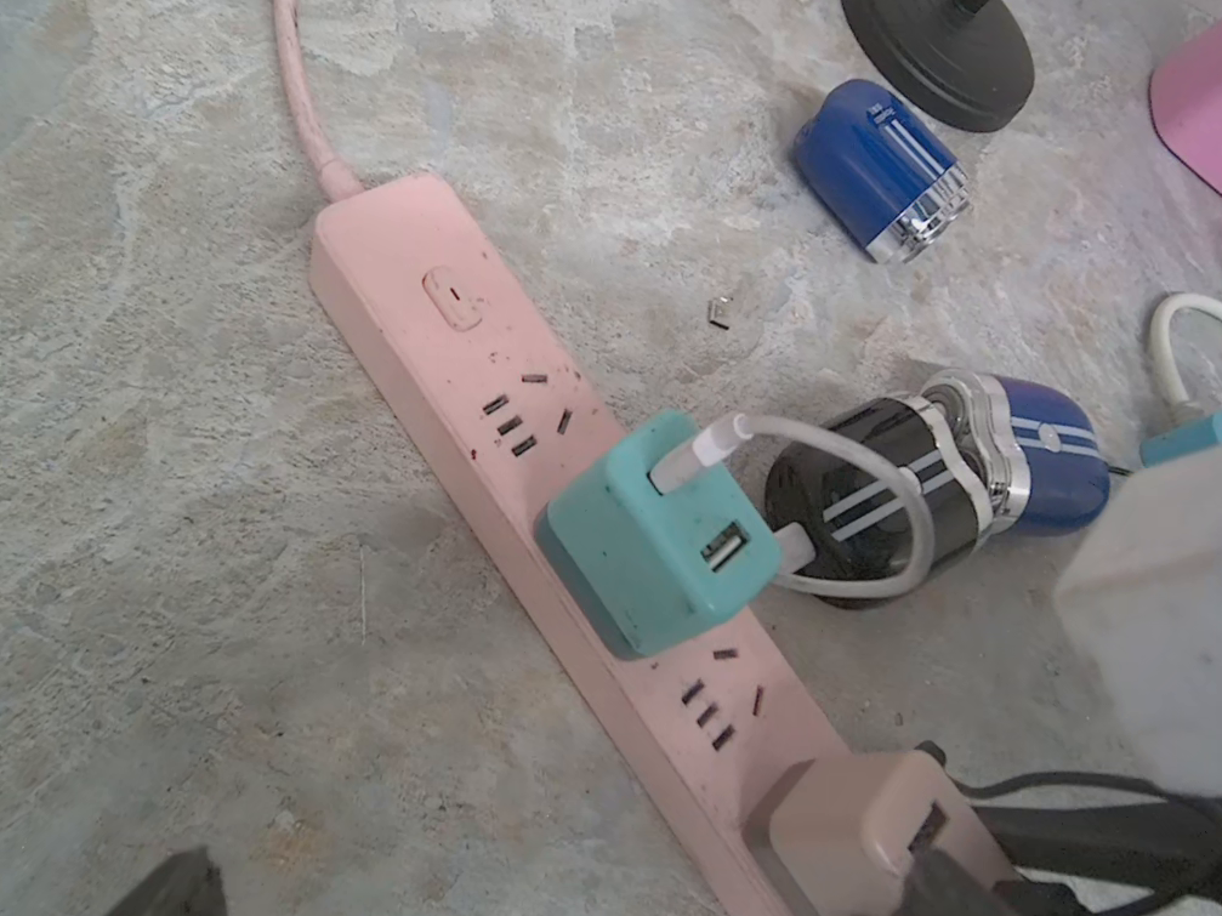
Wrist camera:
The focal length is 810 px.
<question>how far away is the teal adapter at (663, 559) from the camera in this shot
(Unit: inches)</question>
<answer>I'd say 7.4 in.</answer>
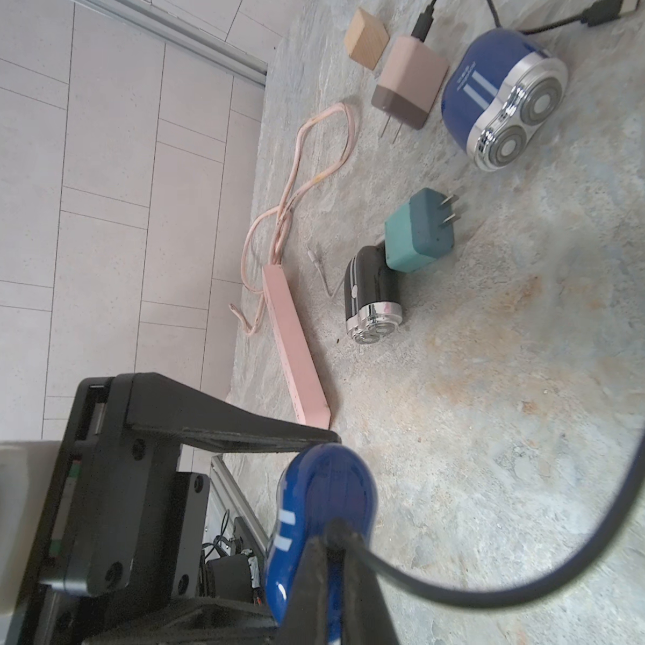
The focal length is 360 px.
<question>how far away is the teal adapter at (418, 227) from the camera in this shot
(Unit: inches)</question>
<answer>I'd say 9.9 in.</answer>
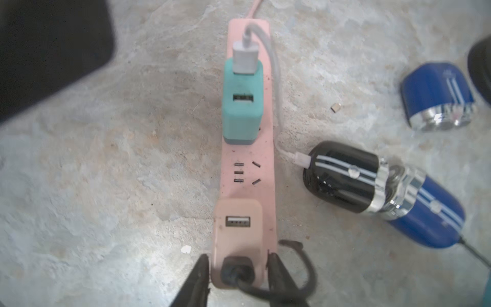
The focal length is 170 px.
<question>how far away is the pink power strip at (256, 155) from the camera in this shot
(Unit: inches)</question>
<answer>I'd say 5.4 in.</answer>
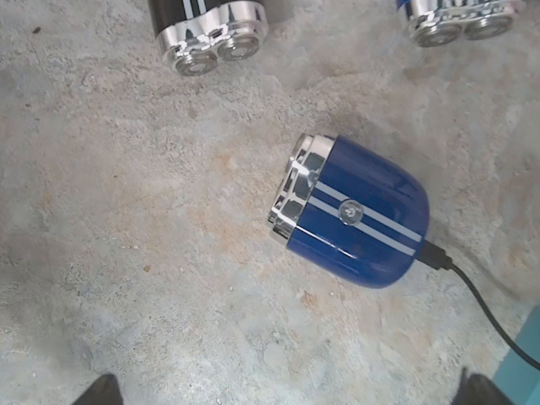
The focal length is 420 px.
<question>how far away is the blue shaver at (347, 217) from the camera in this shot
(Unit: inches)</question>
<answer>I'd say 7.4 in.</answer>
